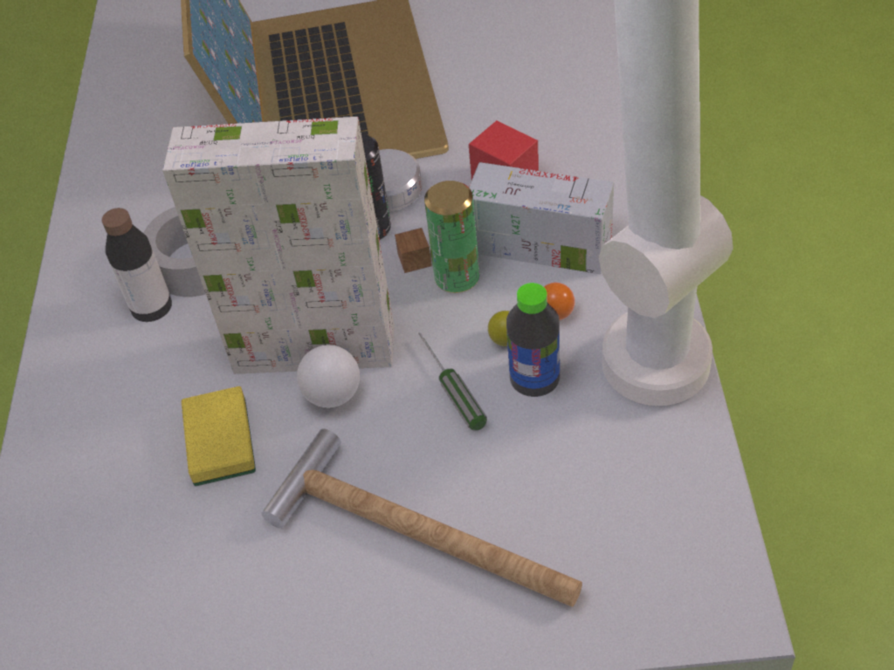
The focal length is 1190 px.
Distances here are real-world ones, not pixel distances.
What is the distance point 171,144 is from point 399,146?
1.528 feet

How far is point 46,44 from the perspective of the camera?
9.390 feet

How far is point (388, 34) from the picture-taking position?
1.684 metres

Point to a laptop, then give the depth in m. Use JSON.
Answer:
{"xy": [319, 69], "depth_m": 1.643}

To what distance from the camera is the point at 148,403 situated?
1.305 meters

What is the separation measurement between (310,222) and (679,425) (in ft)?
1.419

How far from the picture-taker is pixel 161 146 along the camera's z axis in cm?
158.3

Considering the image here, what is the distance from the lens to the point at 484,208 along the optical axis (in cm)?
134.8

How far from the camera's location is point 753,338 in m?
2.116

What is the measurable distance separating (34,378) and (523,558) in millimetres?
603

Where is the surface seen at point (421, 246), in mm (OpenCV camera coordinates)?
(-30, -103, 1380)

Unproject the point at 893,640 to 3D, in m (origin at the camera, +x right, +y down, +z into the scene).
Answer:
(0.652, 0.447, 1.736)

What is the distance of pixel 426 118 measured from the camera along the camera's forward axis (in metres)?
1.560

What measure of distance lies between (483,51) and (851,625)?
99.5 cm

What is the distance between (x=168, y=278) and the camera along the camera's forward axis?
138.4cm

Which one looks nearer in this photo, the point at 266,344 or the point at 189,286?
the point at 266,344

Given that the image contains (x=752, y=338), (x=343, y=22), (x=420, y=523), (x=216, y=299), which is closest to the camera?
(x=420, y=523)

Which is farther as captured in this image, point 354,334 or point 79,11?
point 79,11

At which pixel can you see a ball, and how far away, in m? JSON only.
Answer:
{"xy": [560, 298], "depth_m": 1.304}
